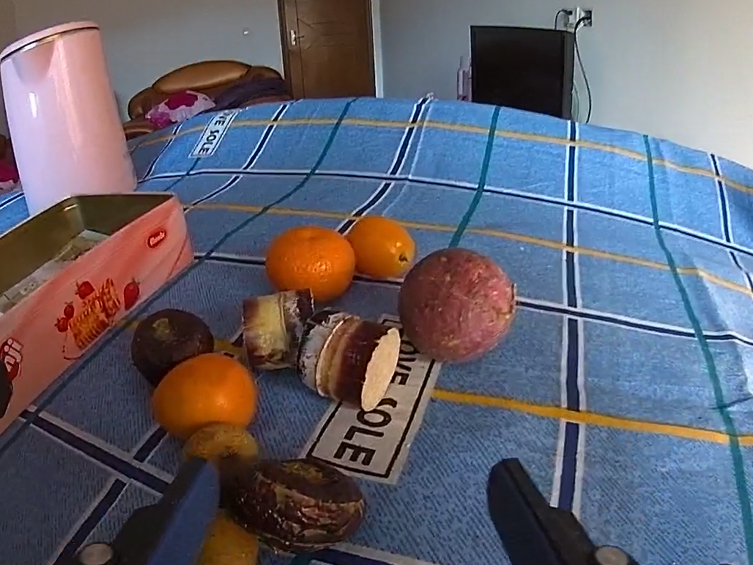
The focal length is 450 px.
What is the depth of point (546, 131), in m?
0.36
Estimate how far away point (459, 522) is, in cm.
13.6
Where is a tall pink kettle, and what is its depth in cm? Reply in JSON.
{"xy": [70, 149], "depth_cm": 36.7}
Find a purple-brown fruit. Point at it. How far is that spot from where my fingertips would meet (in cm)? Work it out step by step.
Where the fingertips would meet: at (354, 469), depth ≈ 12.9 cm
Purple-brown fruit: at (456, 301), depth ≈ 17.1 cm
Ahead = object depth - fingertip depth = 17.1 - 12.9 = 4.2 cm
Right of the fingertips ≈ 4.0 cm
Down from the fingertips ≈ -5.3 cm
Straight-line distance = sqrt(ahead^2 + right^2 + down^2) = sqrt(4.2^2 + 4.0^2 + (-5.3)^2) = 7.9 cm
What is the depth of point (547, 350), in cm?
19.7
